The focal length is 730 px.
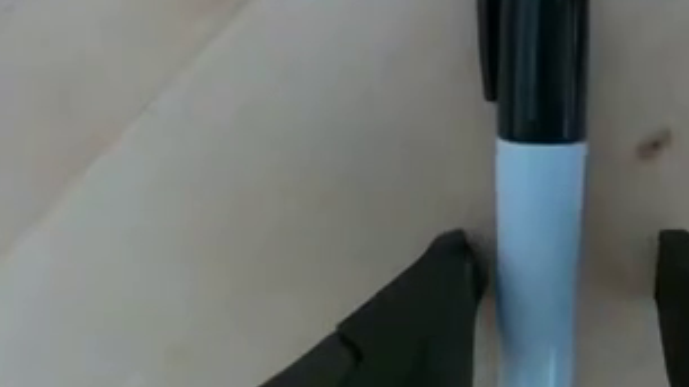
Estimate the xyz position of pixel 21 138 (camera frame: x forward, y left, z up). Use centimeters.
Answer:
(11.1, 4.4, 0.8)

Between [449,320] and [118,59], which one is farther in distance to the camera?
[118,59]

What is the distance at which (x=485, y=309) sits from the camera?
104mm

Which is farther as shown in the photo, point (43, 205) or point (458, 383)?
point (43, 205)

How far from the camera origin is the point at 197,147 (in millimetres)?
106

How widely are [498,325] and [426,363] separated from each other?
1.22 inches

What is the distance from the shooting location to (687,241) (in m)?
0.093

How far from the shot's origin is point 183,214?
10.9 cm

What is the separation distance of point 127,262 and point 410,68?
50 millimetres

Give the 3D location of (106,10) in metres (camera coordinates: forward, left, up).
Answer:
(0.103, 0.031, 0.025)

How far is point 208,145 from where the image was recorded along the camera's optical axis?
0.105m

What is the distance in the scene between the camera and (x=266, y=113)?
10.2 cm

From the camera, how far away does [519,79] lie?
86 millimetres

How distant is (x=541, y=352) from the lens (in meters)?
0.097

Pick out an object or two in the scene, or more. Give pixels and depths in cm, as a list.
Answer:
- black-capped marker (532, 140): 8.8 cm

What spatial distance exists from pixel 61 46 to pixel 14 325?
4.4 centimetres
